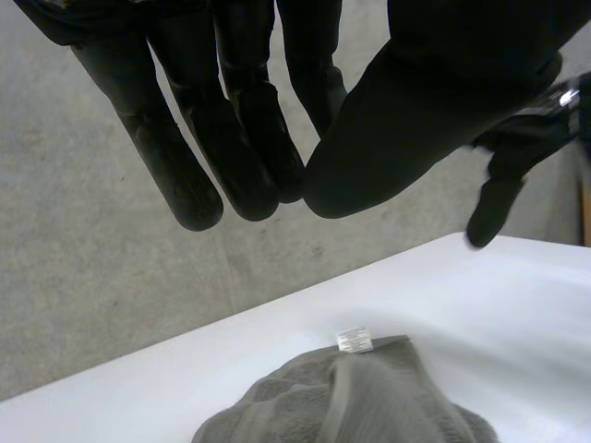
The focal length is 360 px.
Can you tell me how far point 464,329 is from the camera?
0.514m

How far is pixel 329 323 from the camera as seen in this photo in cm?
63.1

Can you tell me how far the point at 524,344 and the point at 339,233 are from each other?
0.451 meters

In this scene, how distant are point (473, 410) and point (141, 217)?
586 millimetres

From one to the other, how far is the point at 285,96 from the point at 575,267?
0.631m

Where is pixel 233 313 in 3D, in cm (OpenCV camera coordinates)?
(-13.1, 18.4, 75.1)

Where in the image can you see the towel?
(369, 406)

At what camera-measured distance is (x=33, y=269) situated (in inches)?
23.64

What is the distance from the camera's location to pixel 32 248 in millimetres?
597

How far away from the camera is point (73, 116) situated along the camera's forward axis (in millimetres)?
603

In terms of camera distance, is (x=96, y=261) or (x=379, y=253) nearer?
(x=96, y=261)

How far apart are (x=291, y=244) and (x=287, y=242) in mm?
10

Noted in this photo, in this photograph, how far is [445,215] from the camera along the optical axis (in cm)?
97.7

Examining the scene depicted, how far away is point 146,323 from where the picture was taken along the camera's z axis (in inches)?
26.86

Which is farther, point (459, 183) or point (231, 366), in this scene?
point (459, 183)

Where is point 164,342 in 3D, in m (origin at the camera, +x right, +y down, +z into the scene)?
(-0.251, 0.226, 0.688)

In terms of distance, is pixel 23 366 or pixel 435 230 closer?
pixel 23 366

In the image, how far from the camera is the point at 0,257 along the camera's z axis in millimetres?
581
